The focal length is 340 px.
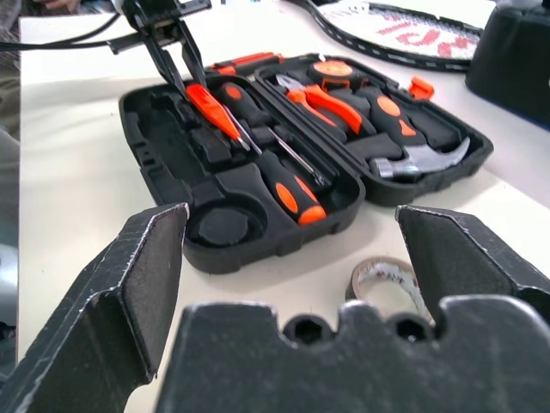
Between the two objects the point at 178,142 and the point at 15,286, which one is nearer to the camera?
the point at 15,286

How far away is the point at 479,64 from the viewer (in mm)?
443

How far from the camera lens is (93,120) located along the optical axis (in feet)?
1.147

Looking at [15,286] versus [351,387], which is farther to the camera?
[15,286]

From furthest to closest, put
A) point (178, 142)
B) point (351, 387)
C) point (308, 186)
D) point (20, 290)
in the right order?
point (178, 142), point (308, 186), point (20, 290), point (351, 387)

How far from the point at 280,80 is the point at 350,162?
16.9 cm

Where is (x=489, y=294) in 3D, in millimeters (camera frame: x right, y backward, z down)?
(41, -64, 18)

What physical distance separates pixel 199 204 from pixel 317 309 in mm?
105

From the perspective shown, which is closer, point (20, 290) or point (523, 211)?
point (20, 290)

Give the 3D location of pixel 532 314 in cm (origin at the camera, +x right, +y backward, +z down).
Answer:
(3.8, -4.9, 1.7)

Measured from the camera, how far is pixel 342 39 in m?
0.566

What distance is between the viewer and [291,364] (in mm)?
43

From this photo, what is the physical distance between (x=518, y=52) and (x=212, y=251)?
431 millimetres

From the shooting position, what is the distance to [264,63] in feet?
1.558

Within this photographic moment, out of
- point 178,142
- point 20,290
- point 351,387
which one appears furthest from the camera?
point 178,142

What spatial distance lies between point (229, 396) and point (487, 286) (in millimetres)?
53

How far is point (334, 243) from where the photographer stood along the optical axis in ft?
0.798

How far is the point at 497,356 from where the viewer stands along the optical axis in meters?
0.043

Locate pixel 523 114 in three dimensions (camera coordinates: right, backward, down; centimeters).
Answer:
(30.2, -40.4, -10.4)

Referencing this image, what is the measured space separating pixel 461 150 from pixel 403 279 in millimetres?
145

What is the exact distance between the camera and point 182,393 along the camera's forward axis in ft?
0.131

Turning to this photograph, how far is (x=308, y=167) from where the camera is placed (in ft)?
0.900

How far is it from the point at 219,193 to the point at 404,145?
16.8cm
